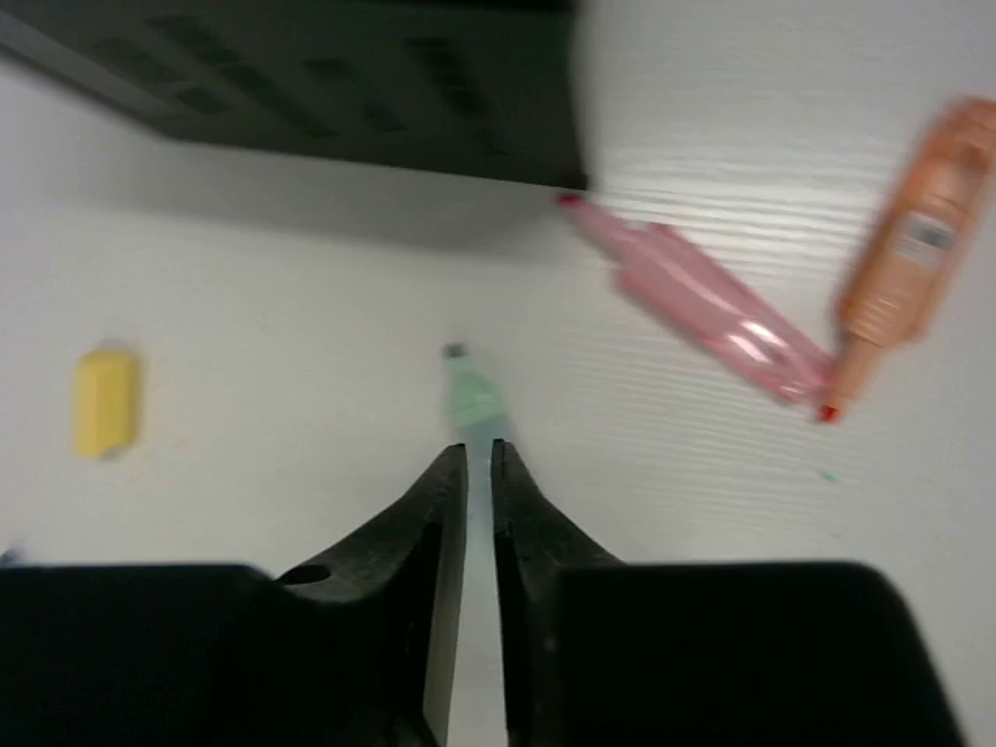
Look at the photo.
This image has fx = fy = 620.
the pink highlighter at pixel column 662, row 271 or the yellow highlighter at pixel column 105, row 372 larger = the pink highlighter
